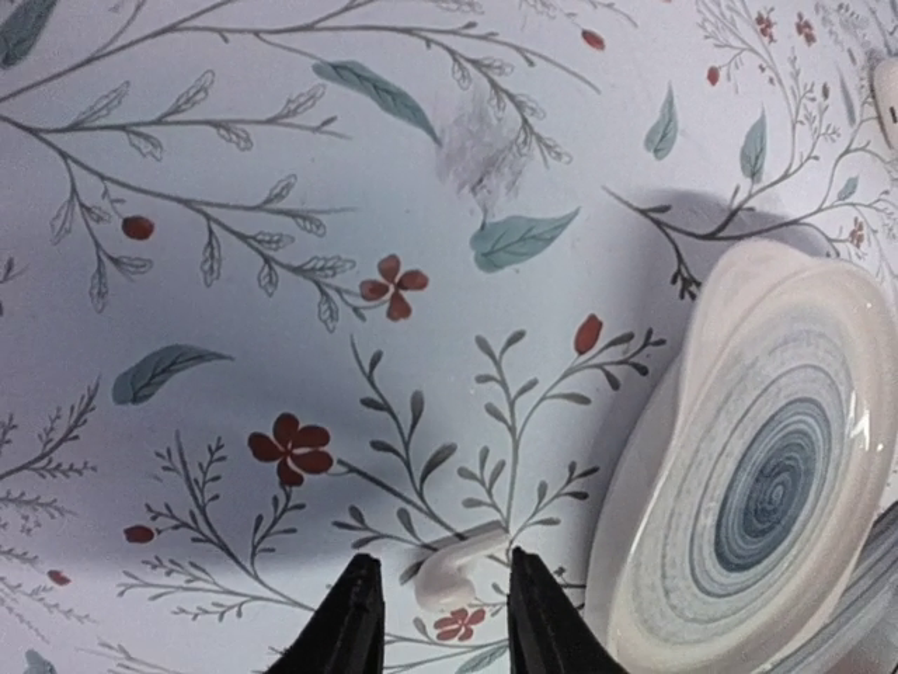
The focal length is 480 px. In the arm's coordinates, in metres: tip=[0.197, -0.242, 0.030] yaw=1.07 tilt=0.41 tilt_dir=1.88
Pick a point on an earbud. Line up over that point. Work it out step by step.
Earbud: pixel (444, 589)
Where the gripper would land: (416, 512)
Offset right in the image ~ 0.007 m
Offset up in the image ~ -0.028 m
Image right, in the arm's axes = (cos(yaw), sin(yaw)) = (cos(1.07), sin(1.07)) = (0.480, 0.877)
Image up, in the arm's axes = (-sin(yaw), cos(yaw)) = (-0.877, 0.480)
Move = offset right * image right + offset up * image up = 0.007 * (0.480, 0.877) + (-0.028) * (-0.877, 0.480) = (0.028, -0.007) m
Target = tip + move = (0.197, -0.242) + (0.028, -0.007) = (0.225, -0.249) m
Distance to move = sqrt(0.028**2 + (-0.007)**2) = 0.029 m
Lined up before the move (within 0.02 m)? 0.029 >= 0.02, so no
